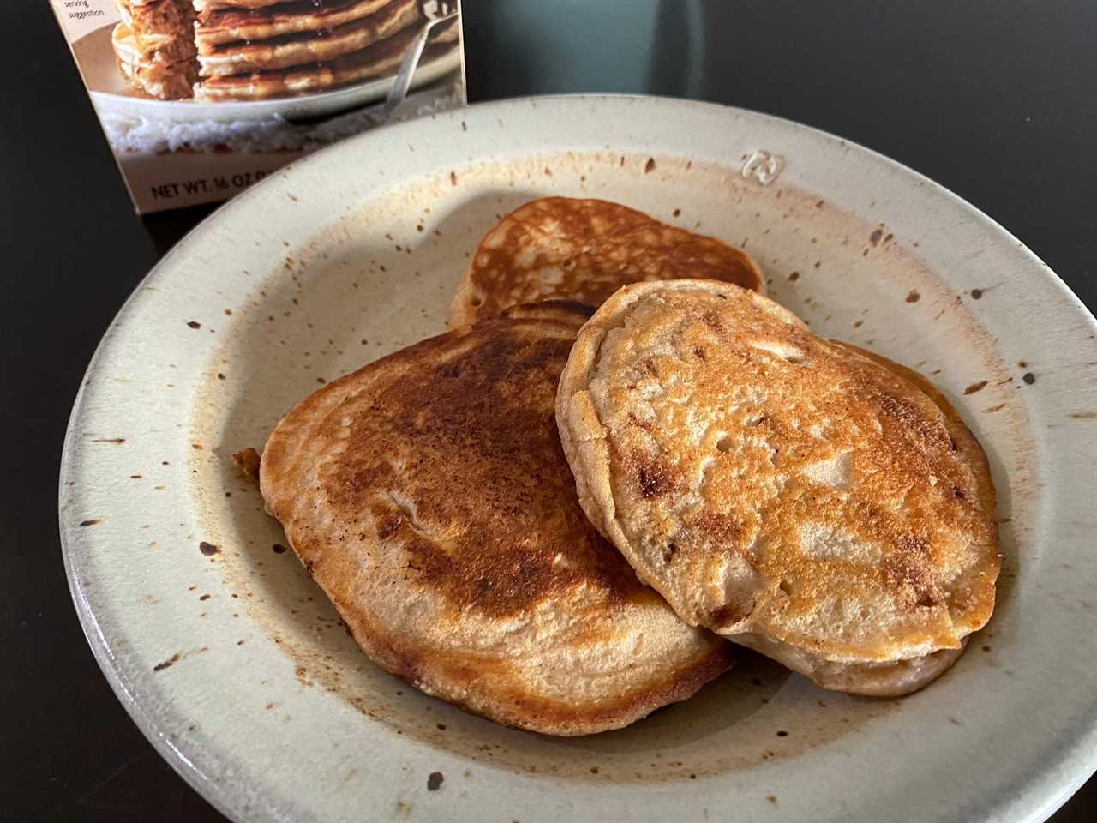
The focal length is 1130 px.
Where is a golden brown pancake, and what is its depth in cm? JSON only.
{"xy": [477, 533], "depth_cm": 27.2}
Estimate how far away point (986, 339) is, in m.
0.313
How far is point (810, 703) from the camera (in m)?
0.263
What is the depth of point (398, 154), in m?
0.371
